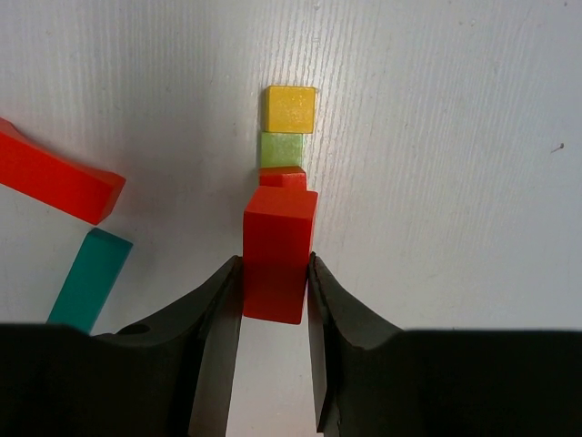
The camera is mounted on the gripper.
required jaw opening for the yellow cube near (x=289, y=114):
1.0 inches.
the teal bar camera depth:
8.4 inches.
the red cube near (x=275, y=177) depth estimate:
7.4 inches.
